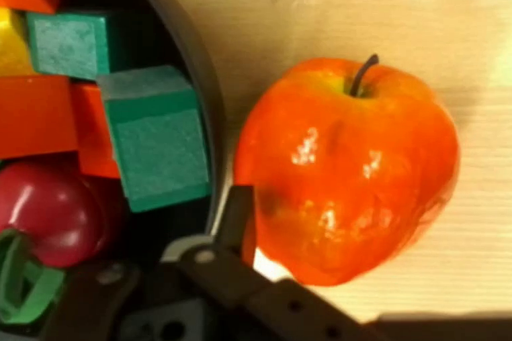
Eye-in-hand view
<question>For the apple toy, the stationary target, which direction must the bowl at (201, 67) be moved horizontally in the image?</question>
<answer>Right</answer>
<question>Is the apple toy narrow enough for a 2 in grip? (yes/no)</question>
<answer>No</answer>
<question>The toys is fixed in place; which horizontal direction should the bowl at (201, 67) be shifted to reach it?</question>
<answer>Left</answer>
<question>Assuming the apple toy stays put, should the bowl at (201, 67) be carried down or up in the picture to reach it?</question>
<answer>Down</answer>
